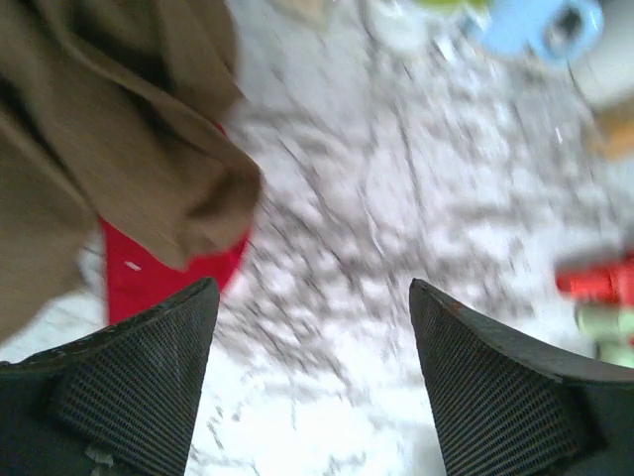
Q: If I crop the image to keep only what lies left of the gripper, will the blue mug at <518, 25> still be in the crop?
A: No.
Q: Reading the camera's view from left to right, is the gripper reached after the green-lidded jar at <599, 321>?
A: No.
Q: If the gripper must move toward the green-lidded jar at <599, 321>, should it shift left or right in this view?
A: Right.
